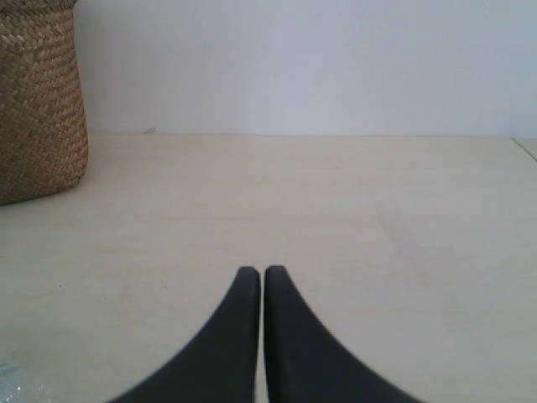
- gripper-frame up/down to the bottle: 6 inches down
- fingertip-to-bottle lateral offset: 7 inches left
- the bottle forward distance from tips along the gripper's pointing direction: 5 inches
